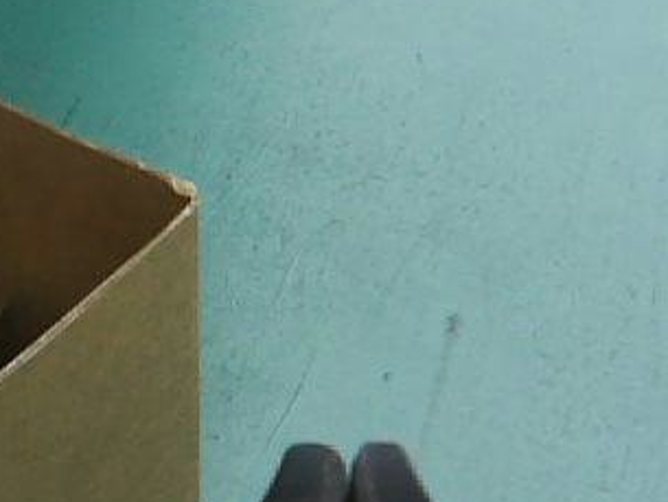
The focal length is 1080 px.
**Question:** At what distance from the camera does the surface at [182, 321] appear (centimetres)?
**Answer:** 29.1 cm

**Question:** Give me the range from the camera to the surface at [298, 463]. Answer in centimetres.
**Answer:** 11.3 cm

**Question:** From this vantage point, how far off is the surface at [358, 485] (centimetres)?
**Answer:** 10.7 cm

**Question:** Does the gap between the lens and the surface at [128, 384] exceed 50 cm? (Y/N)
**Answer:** N

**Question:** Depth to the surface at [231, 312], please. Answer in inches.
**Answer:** 17.6 in

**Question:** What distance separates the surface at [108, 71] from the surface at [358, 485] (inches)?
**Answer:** 16.8 in

